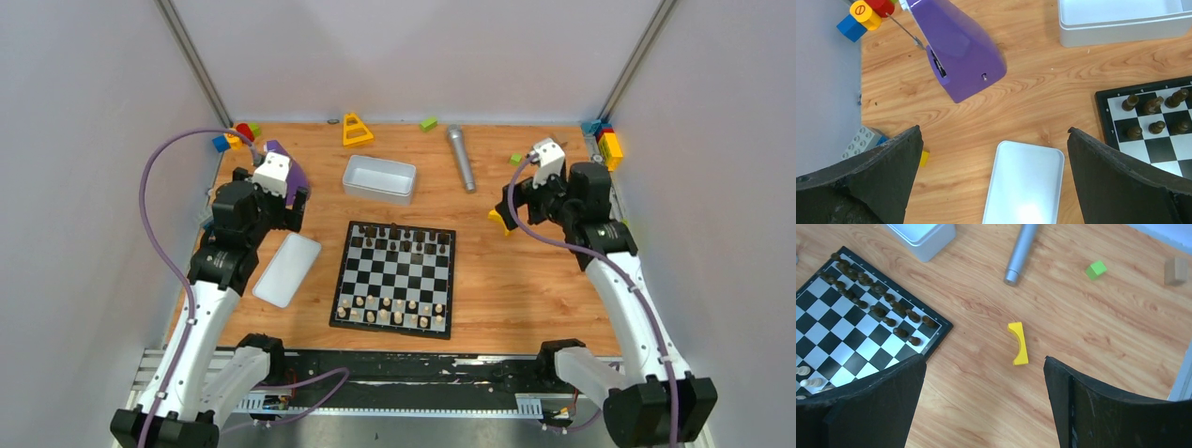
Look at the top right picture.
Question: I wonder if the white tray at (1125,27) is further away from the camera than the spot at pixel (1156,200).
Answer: Yes

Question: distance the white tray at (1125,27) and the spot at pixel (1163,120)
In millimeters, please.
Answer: Approx. 137 mm

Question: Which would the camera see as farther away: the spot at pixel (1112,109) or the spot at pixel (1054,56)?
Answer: The spot at pixel (1054,56)

